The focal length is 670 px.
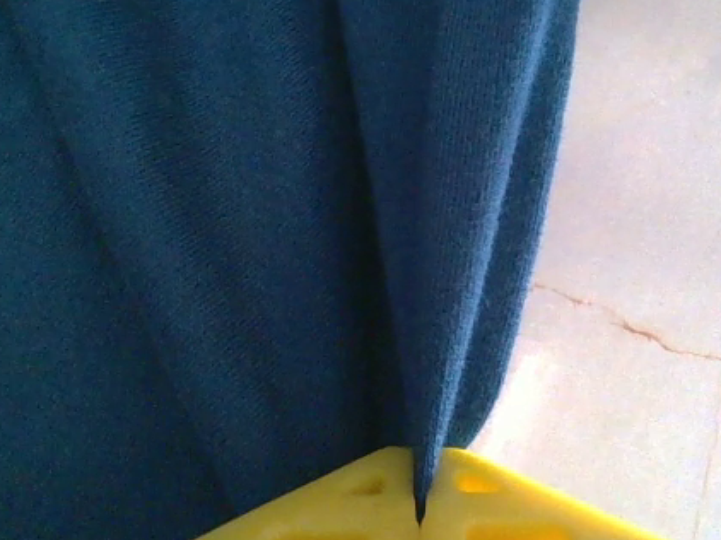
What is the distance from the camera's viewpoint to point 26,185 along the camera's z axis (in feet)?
0.367

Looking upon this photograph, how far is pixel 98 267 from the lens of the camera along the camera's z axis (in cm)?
11.2

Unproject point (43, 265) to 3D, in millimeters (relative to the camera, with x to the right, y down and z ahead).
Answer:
(-50, -1, 110)

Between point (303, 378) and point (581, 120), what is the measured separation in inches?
3.33

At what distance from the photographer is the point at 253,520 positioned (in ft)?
0.243

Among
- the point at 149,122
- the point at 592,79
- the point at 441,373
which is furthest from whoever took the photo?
the point at 592,79

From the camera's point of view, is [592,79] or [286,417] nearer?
[286,417]

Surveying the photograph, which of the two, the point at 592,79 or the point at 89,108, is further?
the point at 592,79

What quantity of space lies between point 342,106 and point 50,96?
0.160ft

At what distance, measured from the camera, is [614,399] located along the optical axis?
136mm

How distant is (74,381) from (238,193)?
0.039 meters

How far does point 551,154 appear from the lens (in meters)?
0.118

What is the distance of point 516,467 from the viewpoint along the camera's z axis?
0.416 feet

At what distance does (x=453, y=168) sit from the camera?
0.327 ft

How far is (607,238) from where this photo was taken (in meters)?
0.142

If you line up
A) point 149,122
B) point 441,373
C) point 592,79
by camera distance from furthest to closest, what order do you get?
point 592,79
point 149,122
point 441,373

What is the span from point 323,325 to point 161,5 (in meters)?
0.064

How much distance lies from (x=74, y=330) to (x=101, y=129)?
0.107ft

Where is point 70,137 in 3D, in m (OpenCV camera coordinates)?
(-0.047, -0.022, 0.112)

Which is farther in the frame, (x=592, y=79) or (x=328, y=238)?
(x=592, y=79)

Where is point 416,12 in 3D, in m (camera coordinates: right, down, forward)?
(0.010, -0.047, 0.120)

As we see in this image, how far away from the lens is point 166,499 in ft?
0.357

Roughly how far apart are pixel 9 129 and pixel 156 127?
23 mm
